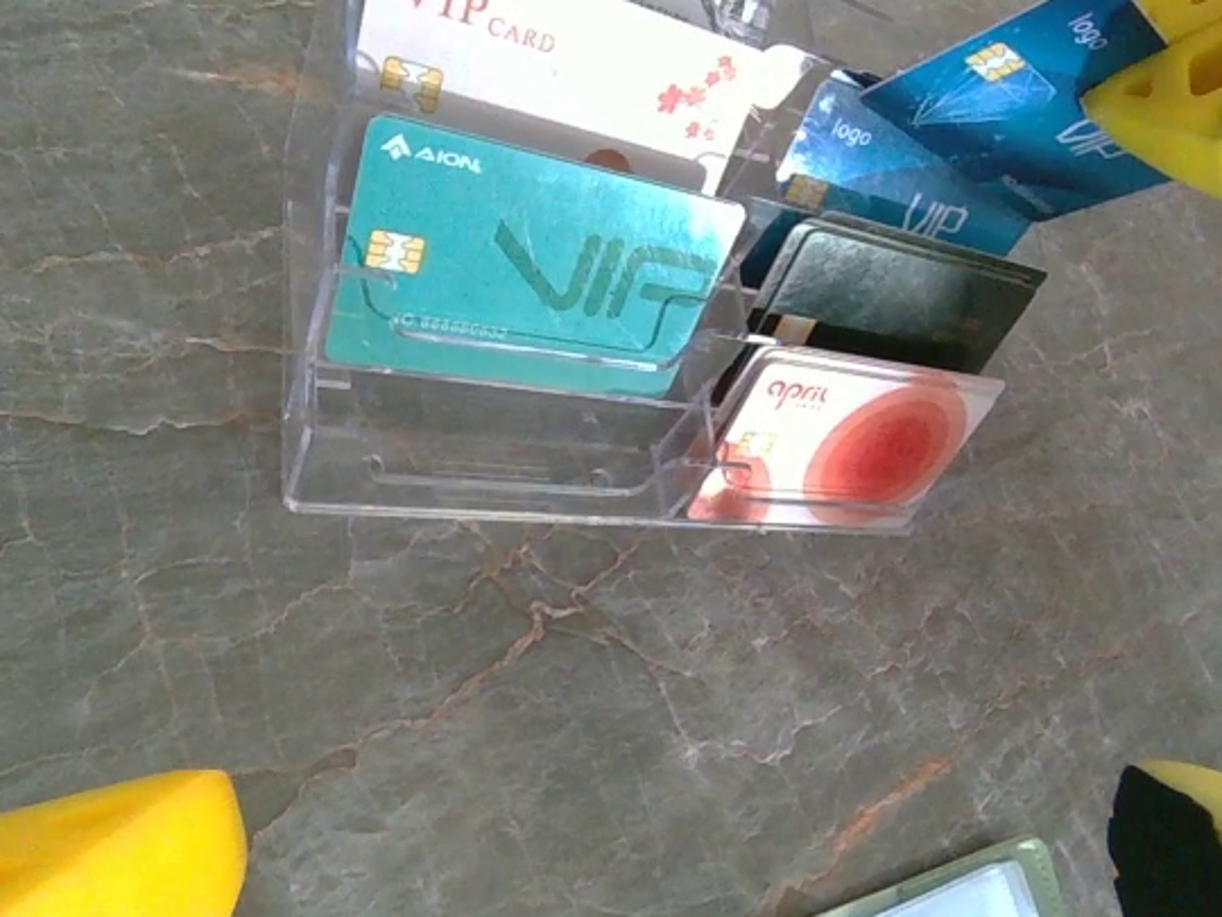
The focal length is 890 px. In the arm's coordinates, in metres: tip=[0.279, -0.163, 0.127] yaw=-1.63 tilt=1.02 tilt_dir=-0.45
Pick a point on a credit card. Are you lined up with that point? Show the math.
Credit card: pixel (854, 164)
Going straight down, the gripper lands at: (380, 865)
Gap right in the picture: about 0.074 m
Gap up in the picture: about 0.158 m
Picture right, in the arm's axes = (cos(yaw), sin(yaw)) = (cos(-1.63), sin(-1.63)) = (-0.059, -0.998)
Picture up, in the arm's axes = (-sin(yaw), cos(yaw)) = (0.998, -0.059)
Move = gap right * picture right + gap up * picture up = 0.074 * (-0.059, -0.998) + 0.158 * (0.998, -0.059) = (0.153, -0.083) m
Target = tip + move = (0.279, -0.163) + (0.153, -0.083) = (0.432, -0.246) m
Distance to move = sqrt(0.153^2 + (-0.083)^2) = 0.174 m
Lined up (within 0.02 m)? 0.174 >= 0.02, so no
